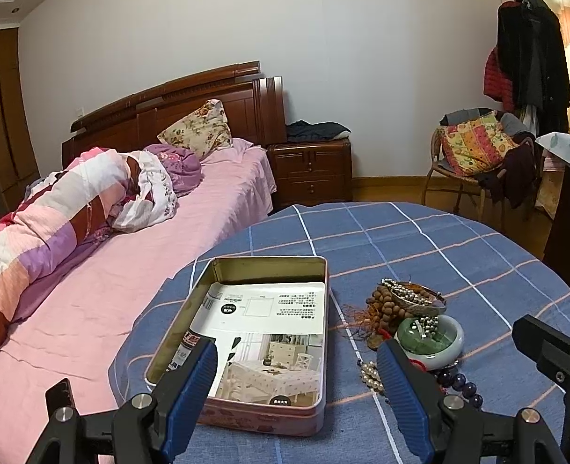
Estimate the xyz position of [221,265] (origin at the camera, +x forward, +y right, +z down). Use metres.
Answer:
(0.365, -0.082, 0.041)

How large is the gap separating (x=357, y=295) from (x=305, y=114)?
1.950m

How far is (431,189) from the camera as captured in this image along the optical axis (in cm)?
203.7

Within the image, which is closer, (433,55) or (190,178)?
(190,178)

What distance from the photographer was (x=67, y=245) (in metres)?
0.749

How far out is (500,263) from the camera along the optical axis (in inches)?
13.27

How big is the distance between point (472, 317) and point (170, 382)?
0.323 metres

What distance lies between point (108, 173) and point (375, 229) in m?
0.959

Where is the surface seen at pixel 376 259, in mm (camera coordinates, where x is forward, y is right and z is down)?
(392, 128, 38)

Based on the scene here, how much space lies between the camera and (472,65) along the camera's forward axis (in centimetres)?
167.7

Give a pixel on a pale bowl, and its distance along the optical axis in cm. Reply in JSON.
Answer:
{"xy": [456, 346], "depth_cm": 20.9}

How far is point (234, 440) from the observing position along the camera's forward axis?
18.7 centimetres

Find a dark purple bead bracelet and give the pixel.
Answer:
[464,383]

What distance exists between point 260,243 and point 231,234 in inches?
22.24

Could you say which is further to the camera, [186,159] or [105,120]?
[105,120]

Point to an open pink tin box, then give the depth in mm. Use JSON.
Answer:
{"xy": [245, 419], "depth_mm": 184}

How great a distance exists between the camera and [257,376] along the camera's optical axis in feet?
0.801

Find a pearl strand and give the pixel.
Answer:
(370, 374)

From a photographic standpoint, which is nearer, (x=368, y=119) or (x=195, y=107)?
(x=195, y=107)

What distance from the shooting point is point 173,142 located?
173.2 cm

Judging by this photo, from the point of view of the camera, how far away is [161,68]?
1.850 m

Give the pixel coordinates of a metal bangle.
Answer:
[422, 298]
